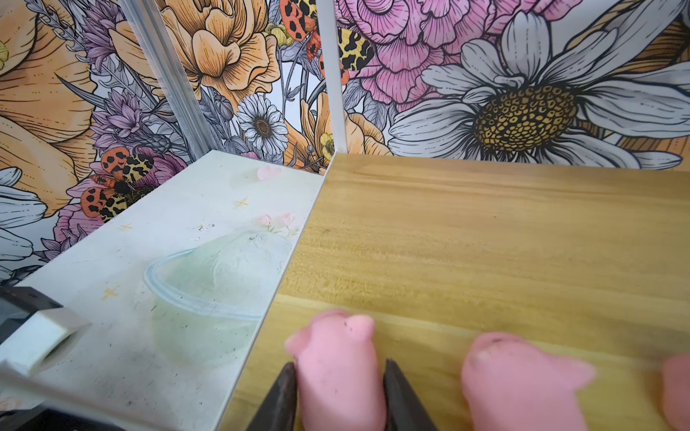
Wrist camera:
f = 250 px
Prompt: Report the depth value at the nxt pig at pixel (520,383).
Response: 7.5 cm.

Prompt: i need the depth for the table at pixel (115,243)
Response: 40.2 cm.

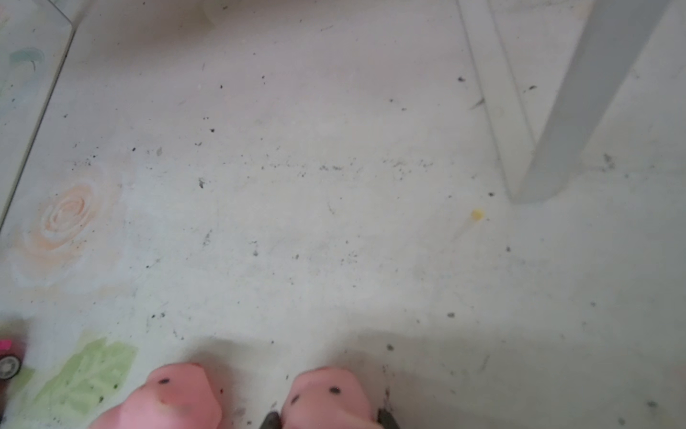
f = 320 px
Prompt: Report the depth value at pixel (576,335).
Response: 9.8 cm.

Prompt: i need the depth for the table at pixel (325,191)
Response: 14.1 cm.

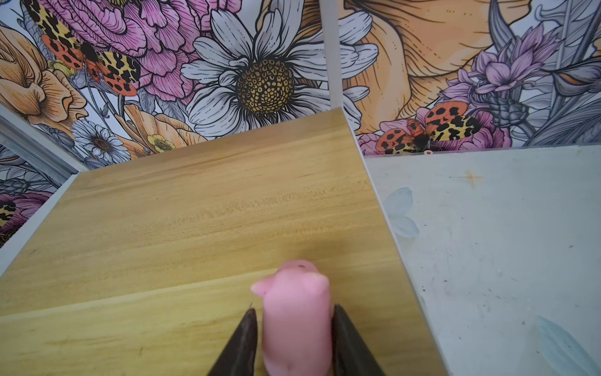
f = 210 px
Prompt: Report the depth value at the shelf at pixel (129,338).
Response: 11.5 cm.

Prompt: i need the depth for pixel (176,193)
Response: 17.7 cm.

